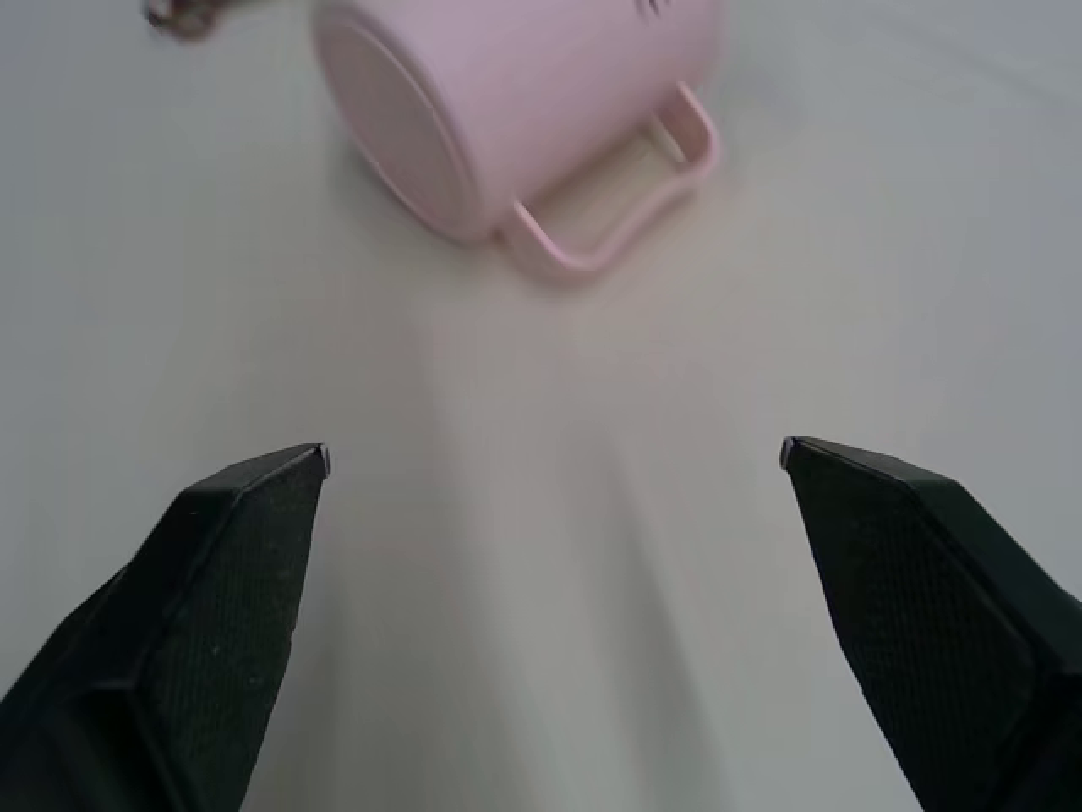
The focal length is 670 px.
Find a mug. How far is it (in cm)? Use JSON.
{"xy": [475, 102], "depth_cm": 17.1}
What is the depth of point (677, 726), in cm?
15.3
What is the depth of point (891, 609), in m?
0.07
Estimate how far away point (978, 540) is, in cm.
6.6
